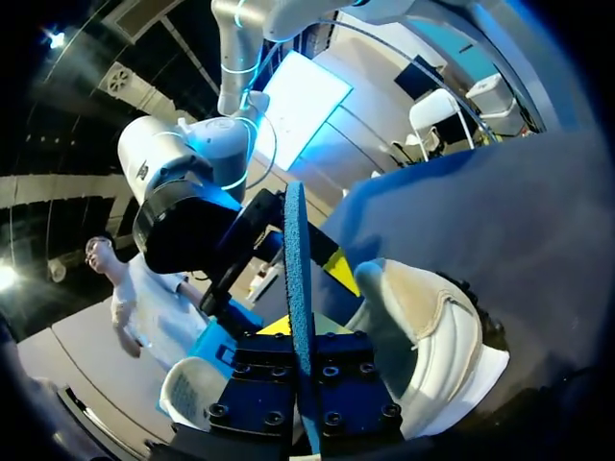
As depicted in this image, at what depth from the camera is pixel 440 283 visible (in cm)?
7.4

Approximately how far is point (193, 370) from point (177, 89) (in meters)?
4.47

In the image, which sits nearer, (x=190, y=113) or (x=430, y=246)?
(x=430, y=246)

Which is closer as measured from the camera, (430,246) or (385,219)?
(430,246)

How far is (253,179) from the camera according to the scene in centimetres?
223.3

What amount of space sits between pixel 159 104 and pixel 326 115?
3640mm

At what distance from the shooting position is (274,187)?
2.25 meters

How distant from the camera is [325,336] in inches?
3.25

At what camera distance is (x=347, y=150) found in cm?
197.1

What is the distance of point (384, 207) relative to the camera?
44.7 centimetres

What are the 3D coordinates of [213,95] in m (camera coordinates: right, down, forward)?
(-1.737, -2.637, 2.875)

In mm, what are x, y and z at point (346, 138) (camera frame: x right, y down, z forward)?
(423, -1008, 1927)

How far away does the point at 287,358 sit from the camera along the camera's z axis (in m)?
0.07

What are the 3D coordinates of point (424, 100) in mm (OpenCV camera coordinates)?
(651, -742, 792)

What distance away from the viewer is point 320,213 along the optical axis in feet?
7.52

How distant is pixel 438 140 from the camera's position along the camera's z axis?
4.531 ft

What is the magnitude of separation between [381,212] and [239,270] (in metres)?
0.37

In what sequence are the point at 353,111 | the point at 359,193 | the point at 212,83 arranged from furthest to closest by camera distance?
the point at 212,83
the point at 353,111
the point at 359,193

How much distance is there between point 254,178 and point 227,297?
2.23m

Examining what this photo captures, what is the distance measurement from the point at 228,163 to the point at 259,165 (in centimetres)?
205.1

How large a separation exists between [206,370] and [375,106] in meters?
2.53

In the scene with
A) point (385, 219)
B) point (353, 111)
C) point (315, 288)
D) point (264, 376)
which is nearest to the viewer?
point (264, 376)

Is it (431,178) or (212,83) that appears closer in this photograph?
(431,178)
